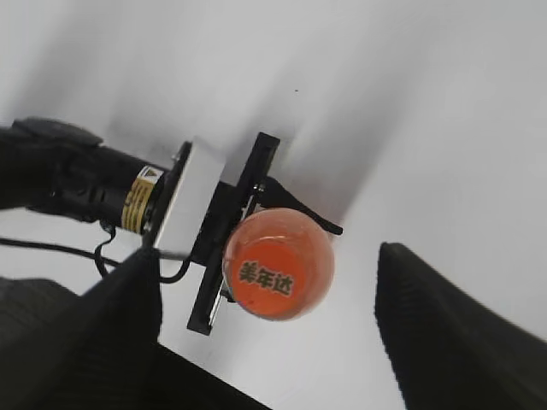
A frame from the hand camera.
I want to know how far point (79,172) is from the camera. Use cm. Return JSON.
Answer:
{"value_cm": 30.4}
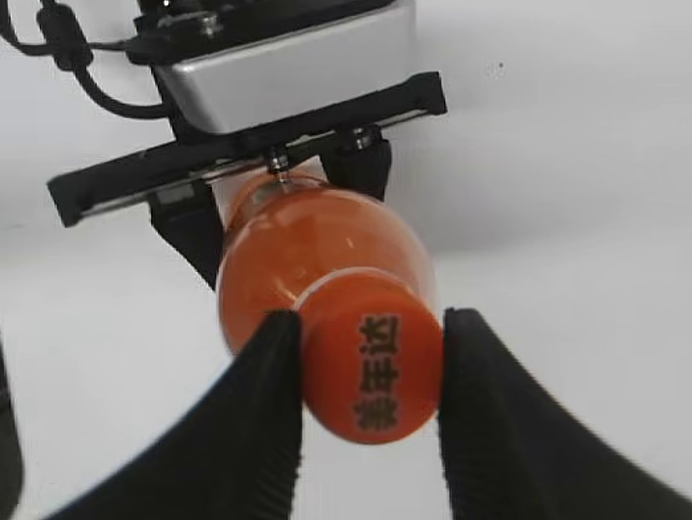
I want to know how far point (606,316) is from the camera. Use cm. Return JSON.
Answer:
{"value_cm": 38.5}
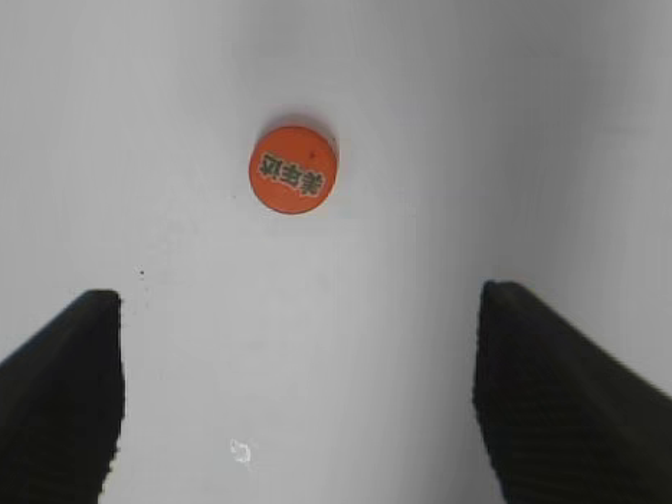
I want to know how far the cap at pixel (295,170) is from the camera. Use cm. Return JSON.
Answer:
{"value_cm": 22.4}
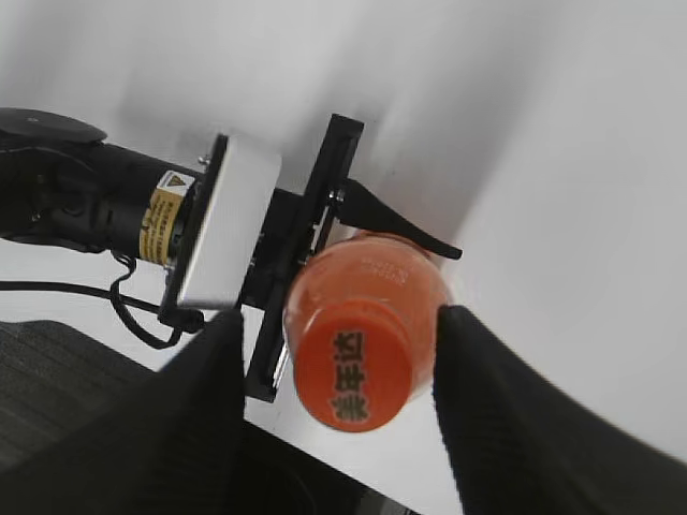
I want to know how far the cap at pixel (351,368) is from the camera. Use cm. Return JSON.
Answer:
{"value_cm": 12.1}
